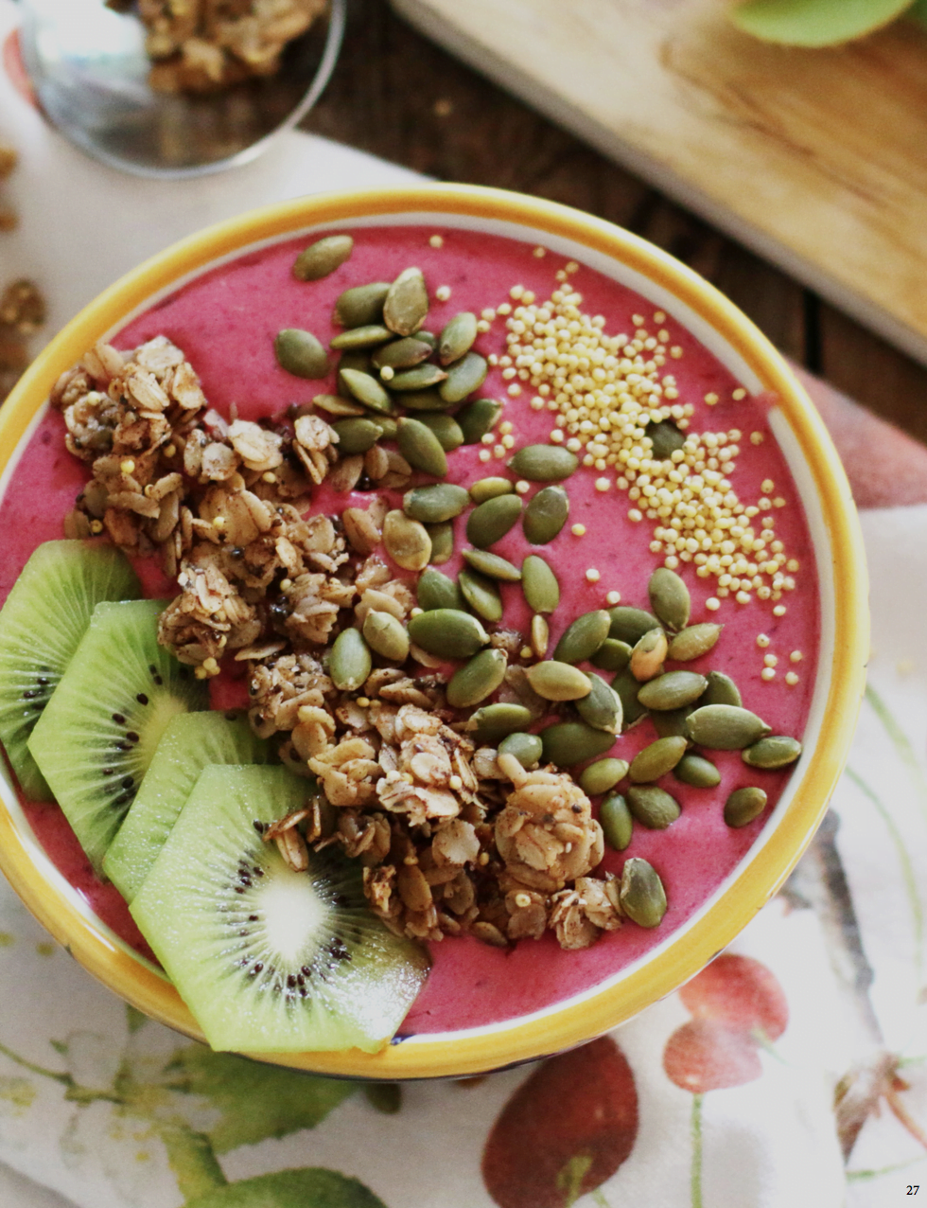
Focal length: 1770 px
What's the camera's distance to the spot at (70, 464)? Roughly is fine. Tell me briefly.
The spot at (70, 464) is at a depth of 29 centimeters.

What's the camera's distance to the green pumpkin seed near (725, 726)? Roughly is fine. Answer in a sentence.
The green pumpkin seed near (725, 726) is at a depth of 28 centimeters.

What's the camera's distance to the kiwi slice near (271, 928)? Roughly is fine. Answer in a sentence.
The kiwi slice near (271, 928) is at a depth of 27 centimeters.

What's the camera's distance to the spot at (140, 876)? Roughly is fine. Tell me briefly.
The spot at (140, 876) is at a depth of 27 centimeters.

What's the camera's distance to the spot at (221, 388)? Roughly is fine. Tell me briefly.
The spot at (221, 388) is at a depth of 29 centimeters.

What's the camera's distance to the spot at (378, 433)? Roughly is fine. Tell me briefly.
The spot at (378, 433) is at a depth of 29 centimeters.

How far apart, point to point, are the kiwi slice near (271, 928) and the green pumpkin seed near (725, 726)? Roughly is fine. Answer in a sentence.
The real-world distance between the kiwi slice near (271, 928) and the green pumpkin seed near (725, 726) is approximately 8 centimeters.

